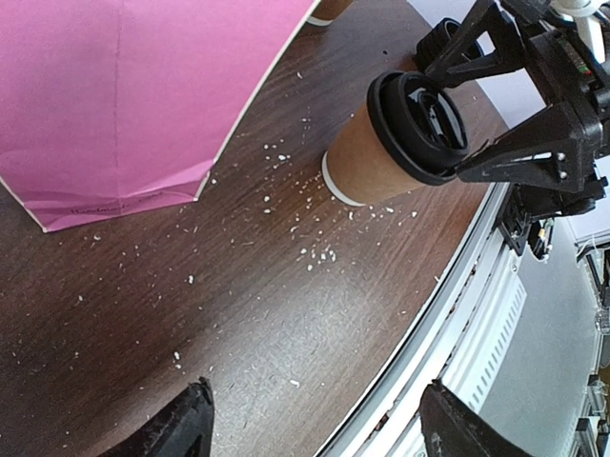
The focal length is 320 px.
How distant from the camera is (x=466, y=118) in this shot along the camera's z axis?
1.411 feet

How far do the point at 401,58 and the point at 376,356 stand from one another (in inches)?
15.06

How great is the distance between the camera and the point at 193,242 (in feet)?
0.671

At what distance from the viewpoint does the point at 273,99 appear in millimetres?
266

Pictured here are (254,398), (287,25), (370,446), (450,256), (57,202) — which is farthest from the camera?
(450,256)

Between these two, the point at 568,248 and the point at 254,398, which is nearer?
the point at 254,398

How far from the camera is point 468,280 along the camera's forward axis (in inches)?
12.95

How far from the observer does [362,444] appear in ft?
0.726

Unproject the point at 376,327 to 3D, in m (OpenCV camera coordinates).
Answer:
(0.052, 0.075, 0.255)

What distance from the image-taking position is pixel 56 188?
108 mm

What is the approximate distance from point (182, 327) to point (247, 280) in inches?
2.16

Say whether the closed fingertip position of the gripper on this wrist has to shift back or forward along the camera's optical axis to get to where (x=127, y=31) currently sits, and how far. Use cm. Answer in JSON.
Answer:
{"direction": "back", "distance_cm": 3.5}

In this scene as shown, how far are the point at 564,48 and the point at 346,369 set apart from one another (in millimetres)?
257

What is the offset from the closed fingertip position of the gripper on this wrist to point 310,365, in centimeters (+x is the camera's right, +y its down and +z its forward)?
(-0.4, 4.0, 12.7)

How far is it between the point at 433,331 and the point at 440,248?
0.087 m

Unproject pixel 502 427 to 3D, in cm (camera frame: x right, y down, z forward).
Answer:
(23.3, 23.5, 30.1)

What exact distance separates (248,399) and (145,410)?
69 mm

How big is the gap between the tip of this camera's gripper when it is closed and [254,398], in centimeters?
12.3

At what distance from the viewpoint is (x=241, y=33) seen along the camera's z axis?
0.080 metres

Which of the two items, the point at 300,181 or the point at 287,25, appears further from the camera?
the point at 300,181

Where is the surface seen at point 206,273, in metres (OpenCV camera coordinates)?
(-0.072, 0.024, 0.203)

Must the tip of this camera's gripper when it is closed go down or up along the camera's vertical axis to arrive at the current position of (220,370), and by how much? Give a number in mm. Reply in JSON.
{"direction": "down", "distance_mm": 34}

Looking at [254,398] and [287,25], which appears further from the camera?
[254,398]

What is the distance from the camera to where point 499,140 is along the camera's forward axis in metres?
0.144

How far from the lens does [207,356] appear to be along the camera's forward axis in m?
0.189

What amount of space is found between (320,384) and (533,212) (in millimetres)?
399

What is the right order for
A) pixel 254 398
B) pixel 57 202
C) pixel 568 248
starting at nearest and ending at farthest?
1. pixel 57 202
2. pixel 254 398
3. pixel 568 248
